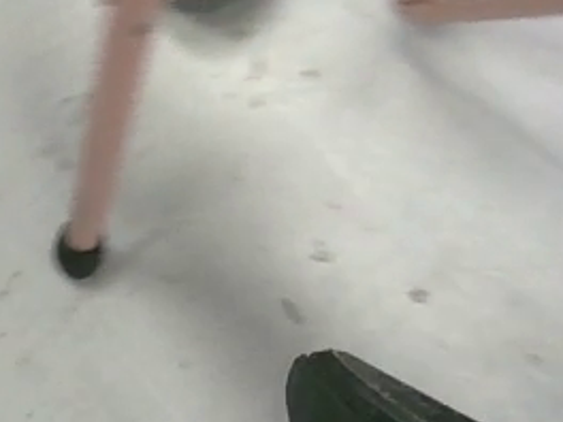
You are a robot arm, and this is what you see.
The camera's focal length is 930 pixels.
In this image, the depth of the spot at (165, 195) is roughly 15 inches.
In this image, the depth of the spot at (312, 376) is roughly 6 inches.
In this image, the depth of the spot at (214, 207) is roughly 14 inches.
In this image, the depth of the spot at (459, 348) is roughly 14 inches.
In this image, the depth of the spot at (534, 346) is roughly 14 inches.
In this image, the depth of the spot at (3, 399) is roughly 14 inches.
